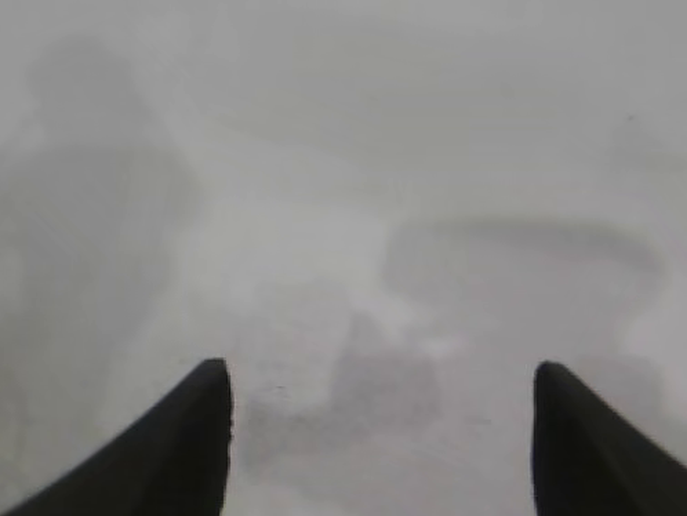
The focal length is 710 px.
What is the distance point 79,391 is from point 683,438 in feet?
0.717

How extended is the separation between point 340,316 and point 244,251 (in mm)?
45

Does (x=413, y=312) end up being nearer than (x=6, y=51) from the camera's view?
Yes

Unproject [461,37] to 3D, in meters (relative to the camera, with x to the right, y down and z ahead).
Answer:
(0.044, -0.082, 0.259)

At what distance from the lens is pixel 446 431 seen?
0.807 ft

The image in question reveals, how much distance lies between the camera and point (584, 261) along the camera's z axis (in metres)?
0.239

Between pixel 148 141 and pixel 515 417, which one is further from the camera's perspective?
pixel 148 141

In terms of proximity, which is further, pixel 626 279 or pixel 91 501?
pixel 626 279

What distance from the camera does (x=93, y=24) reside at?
300mm

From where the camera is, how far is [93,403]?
28.2 centimetres

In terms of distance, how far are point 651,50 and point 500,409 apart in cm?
13.6

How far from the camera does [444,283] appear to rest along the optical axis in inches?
9.89

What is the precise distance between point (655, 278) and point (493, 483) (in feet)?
0.289

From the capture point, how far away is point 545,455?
113mm

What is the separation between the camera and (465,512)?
0.793 ft

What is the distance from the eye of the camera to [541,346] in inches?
9.46

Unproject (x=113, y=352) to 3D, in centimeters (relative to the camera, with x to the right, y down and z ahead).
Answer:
(-8.8, 3.6, 28.2)

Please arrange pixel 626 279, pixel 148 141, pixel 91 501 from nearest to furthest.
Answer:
pixel 91 501 < pixel 626 279 < pixel 148 141

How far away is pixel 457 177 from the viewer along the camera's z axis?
254mm

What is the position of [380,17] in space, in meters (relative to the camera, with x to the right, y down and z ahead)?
(0.014, -0.092, 0.268)

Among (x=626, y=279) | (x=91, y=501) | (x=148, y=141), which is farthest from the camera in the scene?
(x=148, y=141)

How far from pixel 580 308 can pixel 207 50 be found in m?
0.175

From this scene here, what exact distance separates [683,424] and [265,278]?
0.152m
